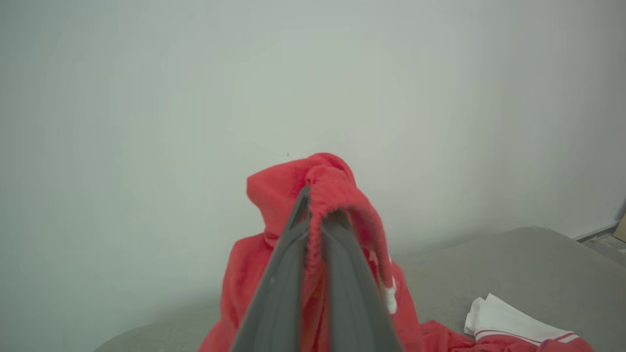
How far would I have to move to get from the spot at <193, 285> to the spot at <473, 151> in a straight line? In centimetres, please.
Answer:
Approx. 81.6 cm
Using depth, how far is the spot at <553, 284> from the spot at <175, 266>? In centimetres, please.
Answer:
Approx. 81.5 cm
Estimate depth: the spot at <502, 16>. In centimetres, please.
Answer:
Approx. 52.4 cm
From where this photo was taken, how far away is the spot at <553, 284>? In centimetres, please.
Answer:
Approx. 45.3 cm
If I'm looking through this camera, how far away is the spot at <175, 266>? In centimetres, please.
Answer:
Approx. 55.2 cm
Compute the norm of the vector from the spot at <117, 326> to the spot at <459, 21>. In centimetres, please.
Answer:
Approx. 109.6 cm
Which is the far one, the spot at <459, 21> or the spot at <473, 151>?
Answer:
The spot at <473, 151>
Give me the range from the camera to the spot at <193, 285>. In centimetres, please.
Answer:
Approx. 58.3 cm
